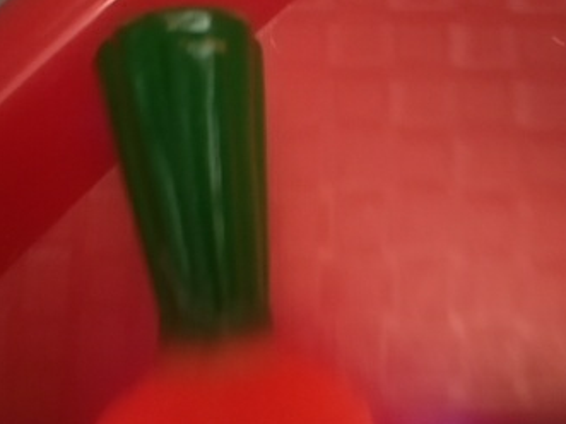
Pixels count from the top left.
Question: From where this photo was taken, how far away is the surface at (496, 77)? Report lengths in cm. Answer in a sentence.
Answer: The depth is 9.9 cm.

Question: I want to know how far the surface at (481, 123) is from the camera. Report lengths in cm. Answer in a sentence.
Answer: The surface at (481, 123) sits about 9.7 cm away.

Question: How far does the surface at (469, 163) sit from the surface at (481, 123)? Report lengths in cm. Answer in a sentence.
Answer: They're about 0.7 cm apart.

